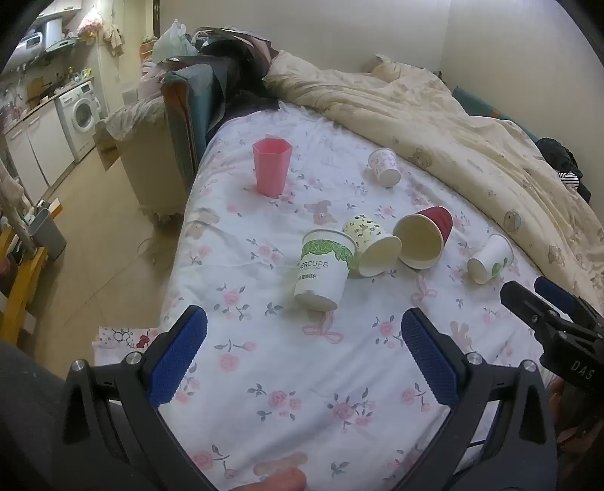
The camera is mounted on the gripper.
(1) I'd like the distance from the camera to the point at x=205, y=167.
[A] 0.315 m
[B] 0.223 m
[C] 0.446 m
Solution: [C] 0.446 m
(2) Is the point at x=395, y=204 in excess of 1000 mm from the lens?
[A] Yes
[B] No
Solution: [B] No
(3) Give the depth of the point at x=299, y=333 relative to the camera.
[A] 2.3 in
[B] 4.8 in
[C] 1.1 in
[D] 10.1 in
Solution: [D] 10.1 in
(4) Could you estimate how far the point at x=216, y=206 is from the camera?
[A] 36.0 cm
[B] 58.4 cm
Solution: [A] 36.0 cm
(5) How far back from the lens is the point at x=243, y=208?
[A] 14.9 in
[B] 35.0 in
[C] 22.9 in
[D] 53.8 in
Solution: [A] 14.9 in
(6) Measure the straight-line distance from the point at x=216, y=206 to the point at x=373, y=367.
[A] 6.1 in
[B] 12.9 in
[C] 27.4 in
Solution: [B] 12.9 in
